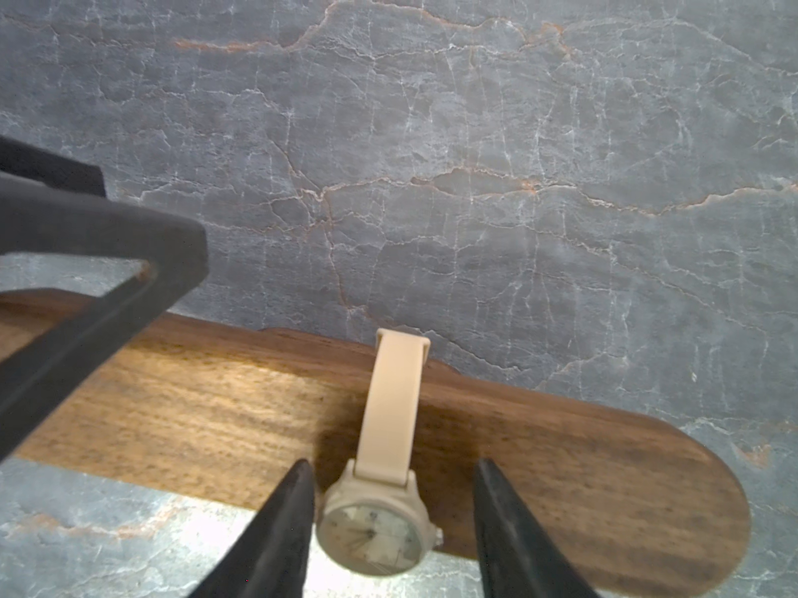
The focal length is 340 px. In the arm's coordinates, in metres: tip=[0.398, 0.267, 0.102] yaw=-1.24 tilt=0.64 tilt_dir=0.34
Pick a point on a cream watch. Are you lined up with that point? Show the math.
Cream watch: at (371, 527)
Where the gripper would land if lowered vertically: (392, 482)
Offset right in the image ≈ -0.005 m
Offset up in the image ≈ -0.006 m
Image right, in the arm's axes = (cos(yaw), sin(yaw)) = (cos(-1.24), sin(-1.24)) = (0.325, -0.946)
Image up, in the arm's axes = (-sin(yaw), cos(yaw)) = (0.946, 0.325)
Move = offset right × image right + offset up × image up = -0.005 × (0.325, -0.946) + (-0.006) × (0.946, 0.325) = (-0.007, 0.003) m
New position = tip + move = (0.398, 0.267) + (-0.007, 0.003) = (0.391, 0.270) m
Length of the move = √((-0.007)² + 0.003²) = 0.008 m
Lined up (within 0.02 m)? 0.008 < 0.02, so yes
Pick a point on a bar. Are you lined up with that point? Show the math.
Bar: at (219, 408)
Where the gripper would land if lowered vertically: (392, 482)
Offset right in the image ≈ -0.051 m
Offset up in the image ≈ 0.018 m
Image right, in the arm's axes = (cos(yaw), sin(yaw)) = (cos(-1.24), sin(-1.24)) = (0.325, -0.946)
Image up, in the arm's axes = (-sin(yaw), cos(yaw)) = (0.946, 0.325)
Move = offset right × image right + offset up × image up = -0.051 × (0.325, -0.946) + 0.018 × (0.946, 0.325) = (0.000, 0.054) m
New position = tip + move = (0.398, 0.267) + (0.000, 0.054) = (0.398, 0.321) m
Length of the move = √(0.000² + 0.054²) = 0.054 m
Lined up (within 0.02 m)? 0.054 ≥ 0.02, so no
